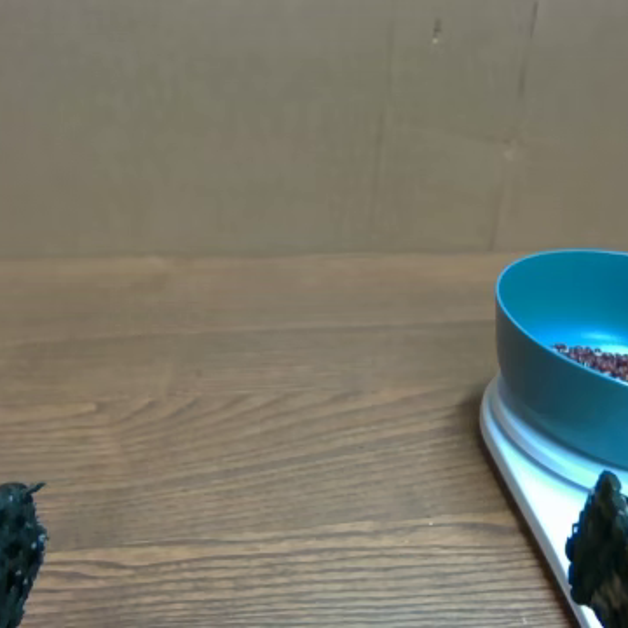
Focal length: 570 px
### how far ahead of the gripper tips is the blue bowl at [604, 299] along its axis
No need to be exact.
0.29 m.

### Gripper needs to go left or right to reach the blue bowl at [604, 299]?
Right.

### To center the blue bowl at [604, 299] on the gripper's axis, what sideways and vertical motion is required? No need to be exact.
Right 0.20 m, down 0.09 m.

